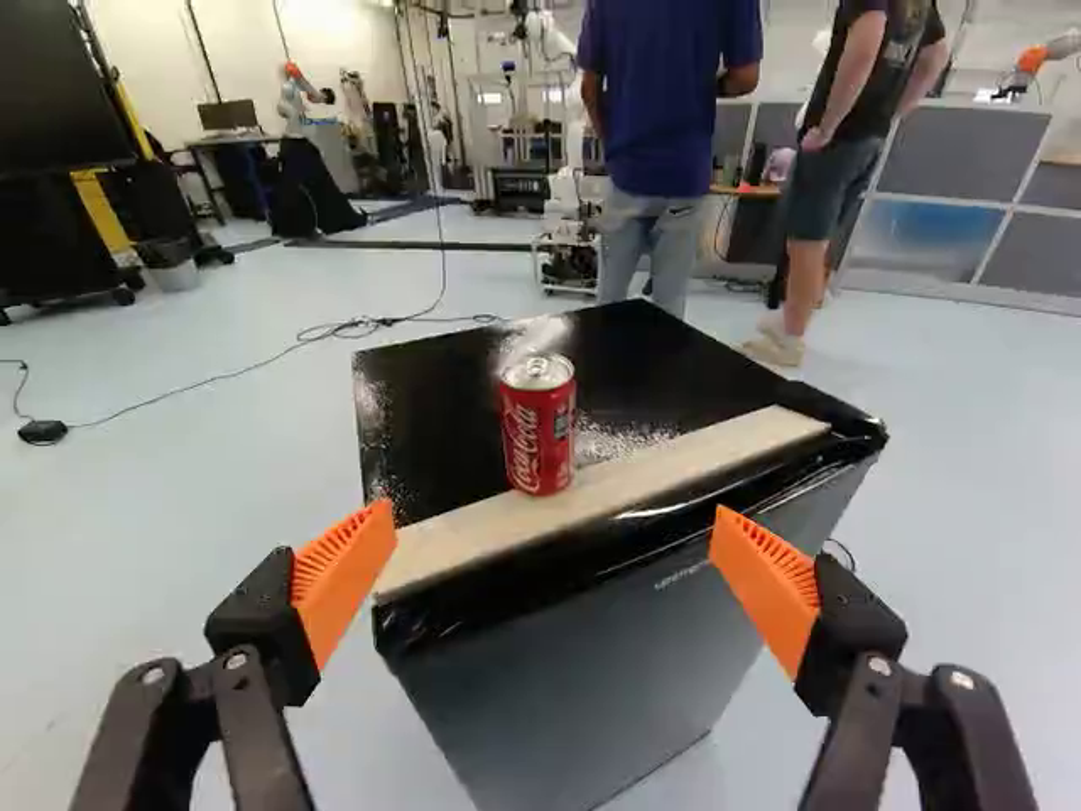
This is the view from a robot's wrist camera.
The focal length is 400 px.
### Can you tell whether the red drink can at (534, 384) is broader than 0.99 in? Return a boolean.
true

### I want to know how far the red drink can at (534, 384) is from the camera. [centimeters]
Somewhere near 27.6 cm.

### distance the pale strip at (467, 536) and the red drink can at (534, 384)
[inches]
approx 4.9 in

